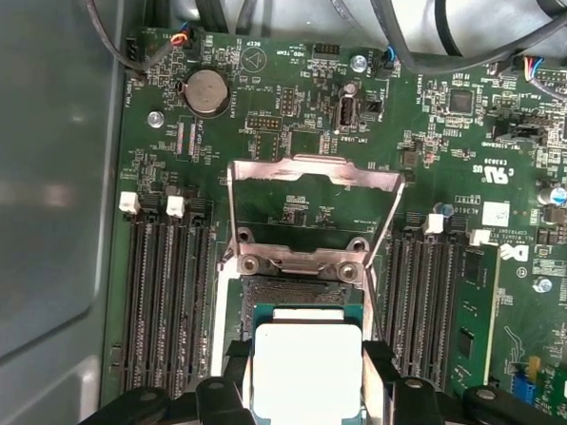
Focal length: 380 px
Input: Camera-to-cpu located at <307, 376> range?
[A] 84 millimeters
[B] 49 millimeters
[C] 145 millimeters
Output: [C]
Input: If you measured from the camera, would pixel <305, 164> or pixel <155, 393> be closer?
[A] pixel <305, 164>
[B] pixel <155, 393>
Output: [B]
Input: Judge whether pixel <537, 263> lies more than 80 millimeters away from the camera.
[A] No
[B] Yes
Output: [B]
